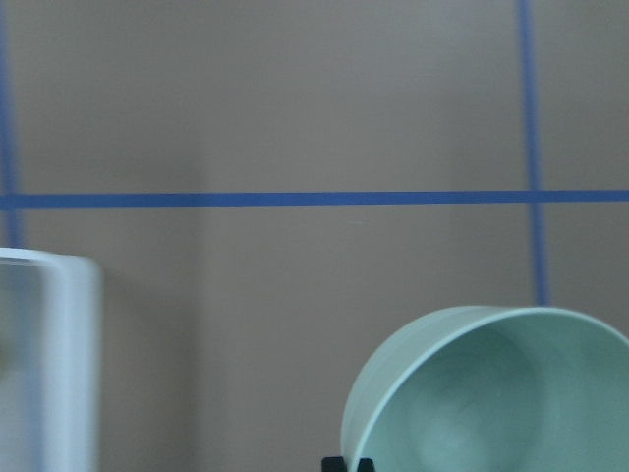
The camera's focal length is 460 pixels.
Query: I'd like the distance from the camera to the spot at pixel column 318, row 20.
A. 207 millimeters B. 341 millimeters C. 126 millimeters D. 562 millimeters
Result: B
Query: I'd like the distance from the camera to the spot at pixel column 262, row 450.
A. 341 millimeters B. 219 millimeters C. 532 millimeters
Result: A
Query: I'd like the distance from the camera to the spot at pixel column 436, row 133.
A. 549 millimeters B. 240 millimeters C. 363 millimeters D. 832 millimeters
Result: C
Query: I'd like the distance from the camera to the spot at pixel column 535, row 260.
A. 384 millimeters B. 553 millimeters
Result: A
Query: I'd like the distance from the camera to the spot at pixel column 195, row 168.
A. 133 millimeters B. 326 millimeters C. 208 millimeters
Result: B
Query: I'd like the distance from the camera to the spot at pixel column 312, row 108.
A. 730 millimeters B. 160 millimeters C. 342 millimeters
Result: C
